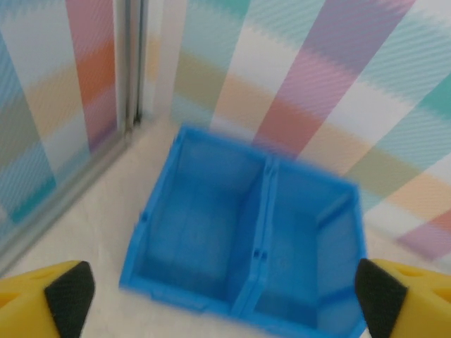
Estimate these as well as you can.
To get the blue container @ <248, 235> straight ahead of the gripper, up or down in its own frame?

Down.

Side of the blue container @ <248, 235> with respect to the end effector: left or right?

Right.

